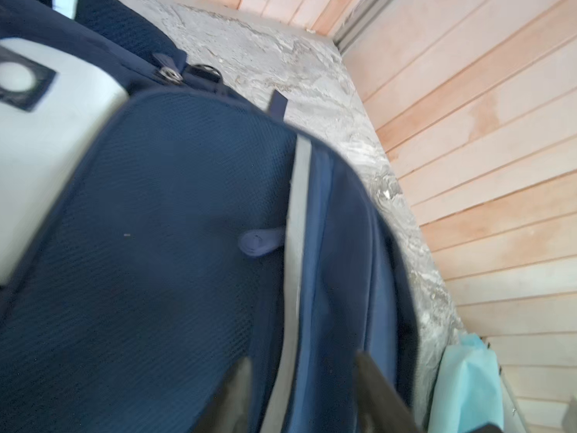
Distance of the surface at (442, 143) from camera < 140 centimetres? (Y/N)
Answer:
Y
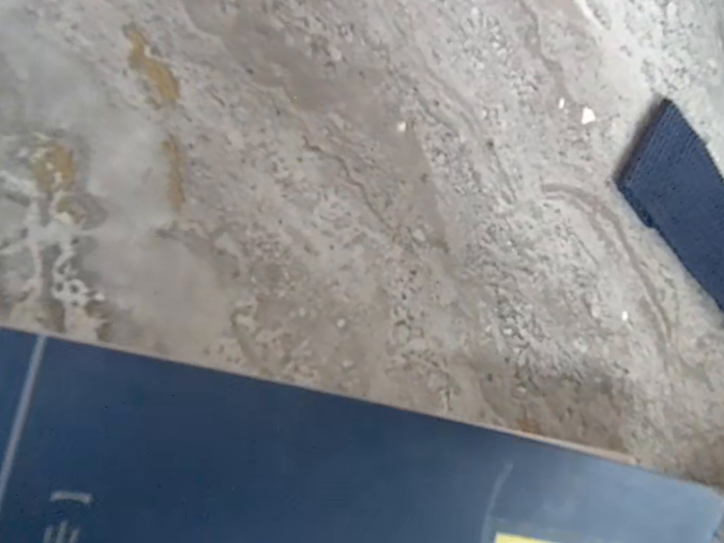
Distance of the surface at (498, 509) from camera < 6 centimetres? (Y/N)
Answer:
N
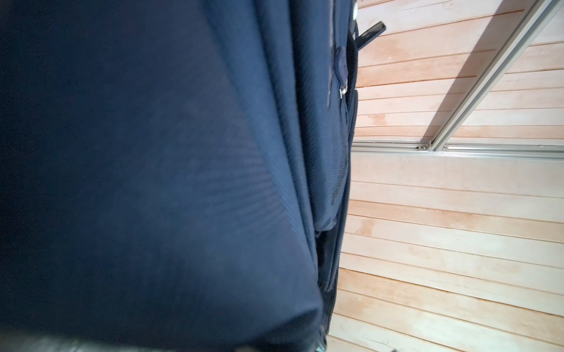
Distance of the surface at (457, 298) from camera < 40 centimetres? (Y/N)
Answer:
N
